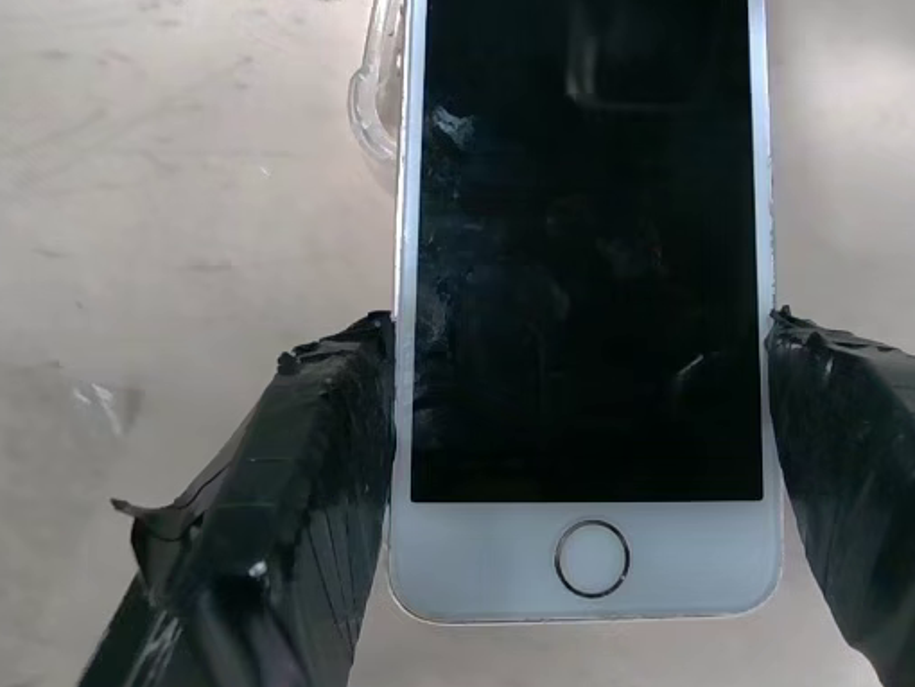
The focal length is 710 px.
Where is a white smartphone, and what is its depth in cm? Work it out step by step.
Location: (587, 460)
Opposite edges: (399, 243), (770, 243)
Span in pixels = 770 − 399 = 371 px
Real span ≈ 5.3 cm
Distance from the camera = focal length × real span ÷ span in pixels = 710 × 5.3 ÷ 371 = 10.1 cm
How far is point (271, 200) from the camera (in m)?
0.110
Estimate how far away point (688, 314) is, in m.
0.099
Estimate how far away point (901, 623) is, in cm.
6.5
